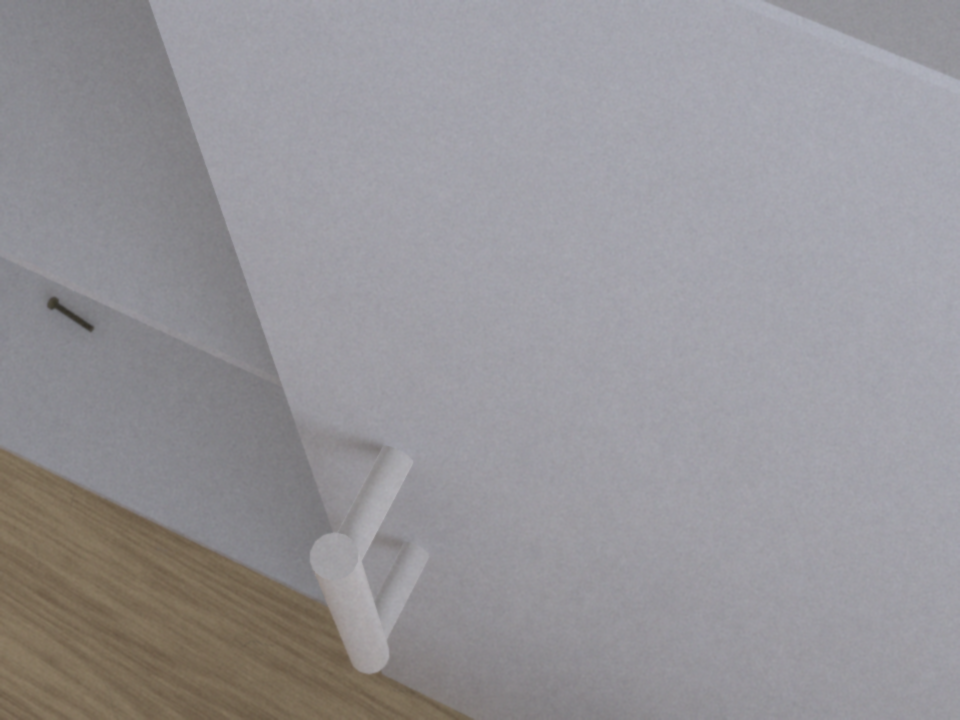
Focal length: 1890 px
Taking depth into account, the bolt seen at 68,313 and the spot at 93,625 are 5.2 in apart.
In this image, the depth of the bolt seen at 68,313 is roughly 31.2 in.
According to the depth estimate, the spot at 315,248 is 13.4 in from the camera.
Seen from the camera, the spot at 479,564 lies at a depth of 19.7 in.
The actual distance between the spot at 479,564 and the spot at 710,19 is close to 12.0 in.
